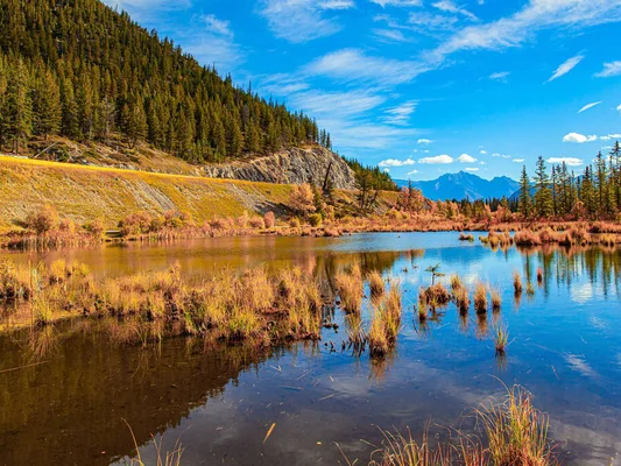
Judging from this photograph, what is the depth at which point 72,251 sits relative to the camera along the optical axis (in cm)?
3622

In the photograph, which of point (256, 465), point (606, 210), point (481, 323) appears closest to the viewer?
point (256, 465)

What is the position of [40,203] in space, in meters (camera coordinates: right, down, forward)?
(-36.19, -3.96, 53.67)

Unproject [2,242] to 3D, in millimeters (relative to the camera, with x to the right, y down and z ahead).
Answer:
(-30882, 1010, 40336)

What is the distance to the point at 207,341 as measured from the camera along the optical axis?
35.5 feet

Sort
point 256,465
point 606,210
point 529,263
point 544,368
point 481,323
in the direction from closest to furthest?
1. point 256,465
2. point 544,368
3. point 481,323
4. point 529,263
5. point 606,210

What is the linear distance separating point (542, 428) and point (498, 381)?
2.28 meters

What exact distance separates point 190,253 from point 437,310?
955 inches

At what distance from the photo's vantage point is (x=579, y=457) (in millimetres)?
5193

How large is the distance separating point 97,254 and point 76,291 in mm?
18734

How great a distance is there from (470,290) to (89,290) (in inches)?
602

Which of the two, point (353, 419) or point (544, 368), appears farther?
point (544, 368)

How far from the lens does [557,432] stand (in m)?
5.78

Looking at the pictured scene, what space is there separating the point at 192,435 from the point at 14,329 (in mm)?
9397

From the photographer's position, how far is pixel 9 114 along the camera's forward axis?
81.1 m

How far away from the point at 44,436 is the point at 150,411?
5.01 feet

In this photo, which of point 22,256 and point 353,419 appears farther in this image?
point 22,256

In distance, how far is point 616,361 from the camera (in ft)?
27.8

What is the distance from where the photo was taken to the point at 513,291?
16.0 m

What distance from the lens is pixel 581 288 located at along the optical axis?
1614 cm

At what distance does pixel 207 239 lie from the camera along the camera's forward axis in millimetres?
53780

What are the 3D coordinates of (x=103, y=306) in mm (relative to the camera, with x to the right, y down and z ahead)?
(-7392, 2646, 14232)

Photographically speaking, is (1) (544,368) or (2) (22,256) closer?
(1) (544,368)
